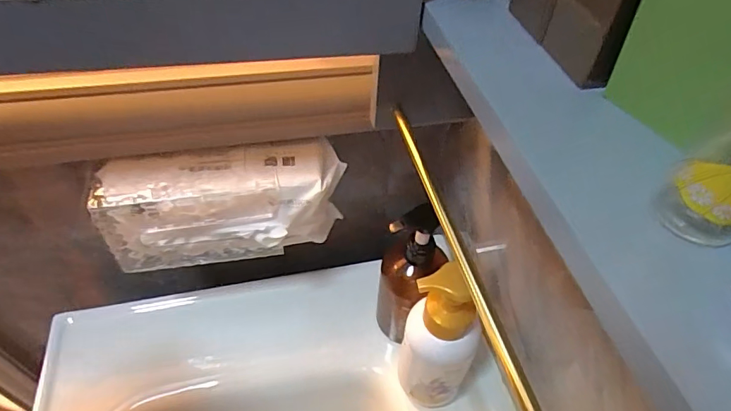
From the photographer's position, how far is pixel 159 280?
0.674 metres

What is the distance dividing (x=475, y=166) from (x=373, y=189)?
0.169 meters

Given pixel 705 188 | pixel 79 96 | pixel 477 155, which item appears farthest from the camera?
pixel 477 155

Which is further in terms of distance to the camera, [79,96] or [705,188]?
[79,96]

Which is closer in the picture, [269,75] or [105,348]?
[269,75]

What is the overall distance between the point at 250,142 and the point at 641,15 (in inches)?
14.21

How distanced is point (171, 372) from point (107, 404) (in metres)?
0.079

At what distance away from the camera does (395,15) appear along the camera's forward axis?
317 millimetres

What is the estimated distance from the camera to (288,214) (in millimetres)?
479

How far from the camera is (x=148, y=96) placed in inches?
16.80

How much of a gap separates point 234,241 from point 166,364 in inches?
8.61

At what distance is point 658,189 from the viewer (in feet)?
0.675

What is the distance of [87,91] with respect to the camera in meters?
0.416

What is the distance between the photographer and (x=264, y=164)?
1.567 ft

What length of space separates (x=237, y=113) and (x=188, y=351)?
0.325 metres

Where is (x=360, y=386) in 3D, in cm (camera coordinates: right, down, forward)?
(-0.6, 21.8, 56.4)

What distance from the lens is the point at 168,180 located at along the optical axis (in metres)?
0.451

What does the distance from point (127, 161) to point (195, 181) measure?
0.074 meters

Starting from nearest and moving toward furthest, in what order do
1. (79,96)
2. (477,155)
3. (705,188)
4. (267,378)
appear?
(705,188)
(79,96)
(477,155)
(267,378)

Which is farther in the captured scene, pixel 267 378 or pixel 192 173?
pixel 267 378

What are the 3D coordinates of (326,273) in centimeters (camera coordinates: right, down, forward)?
(-5.3, 9.2, 63.1)

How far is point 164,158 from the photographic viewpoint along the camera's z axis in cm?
46.6

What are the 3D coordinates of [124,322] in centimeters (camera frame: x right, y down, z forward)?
(-30.1, 14.6, 58.4)
